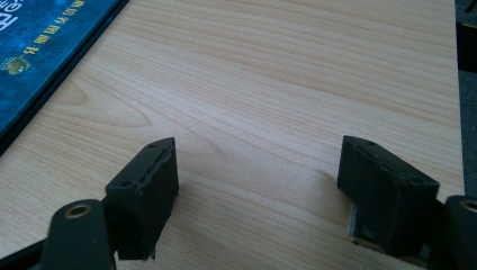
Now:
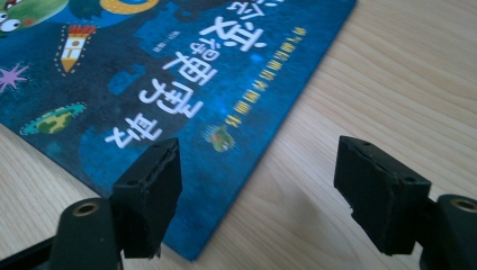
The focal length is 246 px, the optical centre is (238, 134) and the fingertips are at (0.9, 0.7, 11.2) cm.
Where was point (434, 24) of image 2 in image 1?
out of view
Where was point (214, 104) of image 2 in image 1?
[12, 41]
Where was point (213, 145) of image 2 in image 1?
[7, 71]
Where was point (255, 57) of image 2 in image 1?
[60, 1]
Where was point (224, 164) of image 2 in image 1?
[18, 82]
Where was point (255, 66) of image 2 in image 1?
[59, 8]
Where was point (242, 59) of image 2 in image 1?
[46, 5]
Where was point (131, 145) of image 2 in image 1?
out of view
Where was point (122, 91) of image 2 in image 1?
out of view
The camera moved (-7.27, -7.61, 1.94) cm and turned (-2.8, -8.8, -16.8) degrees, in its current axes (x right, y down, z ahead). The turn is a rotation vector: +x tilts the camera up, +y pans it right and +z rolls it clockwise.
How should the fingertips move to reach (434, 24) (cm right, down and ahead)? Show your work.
Same point in image 1: out of view, so can't triangulate
Depth ≈ 18.3 cm
Right of the camera ≈ 14.8 cm
Down from the camera ≈ -8.3 cm
Offset = (right, down, depth) − fingertips = (14.8, -8.3, 18.3) − (0.9, 0.7, 11.2) = (13.9, -9.0, 7.1) cm
Between the fingers? no
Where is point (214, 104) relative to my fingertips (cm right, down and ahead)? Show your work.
Same point in image 1: (12, 41)
Lens distortion: small
Without the rotation = (12, 41) rotated by (2.8, 8.8, 16.8) degrees = (102, -13)
Shift in y = -13 − 104 = -117 px
Pixels from centre = -13 − 134 = -147 px
Depth = (focal length × move down − pixels from centre × move ahead) / shift = (246 × (-7.61) − (-147) × 1.94) / (-117) = (-1872.06 − (-285.18)) / (-117) = -1586.88 / (-117) = 13.6 cm
Right of the camera = (x − centre x) × depth / focal length = (214 − 238) × 13.6 / 246 = -1.3 cm
Down from the camera = (y − centre y) × depth / focal length = (104 − 134) × 13.6 / 246 = -1.7 cm
Offset = (right, down, depth) − fingertips = (-1.3, -1.7, 13.6) − (0.9, 0.7, 11.2) = (-2.2, -2.4, 2.4) cm
Between the fingers? no
